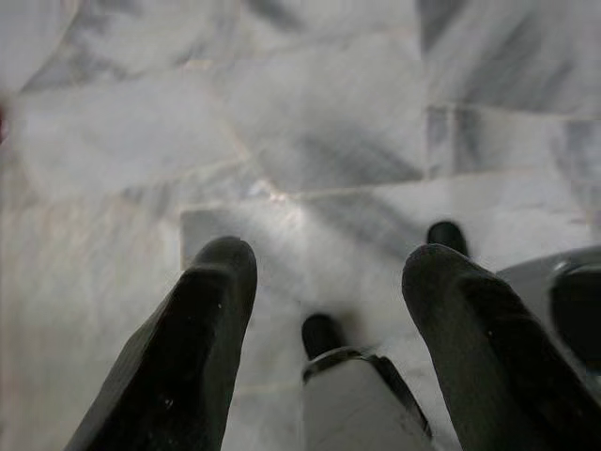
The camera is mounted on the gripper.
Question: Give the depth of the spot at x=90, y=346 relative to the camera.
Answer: 67.4 cm.

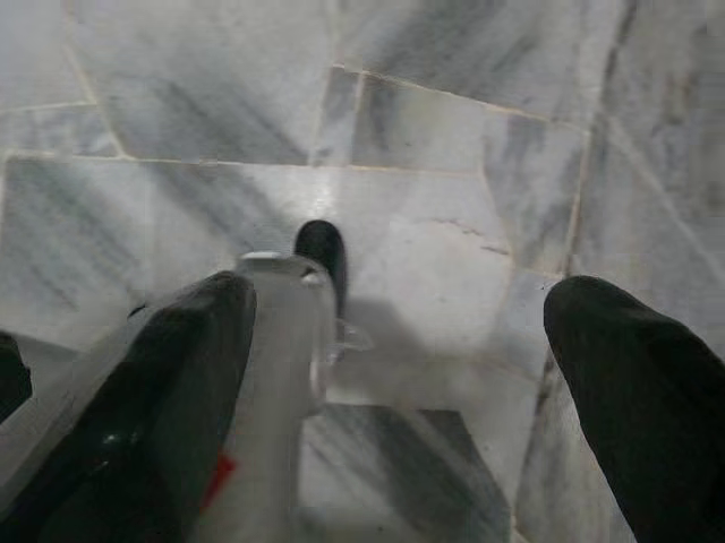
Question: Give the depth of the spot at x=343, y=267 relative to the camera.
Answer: 63.1 cm.

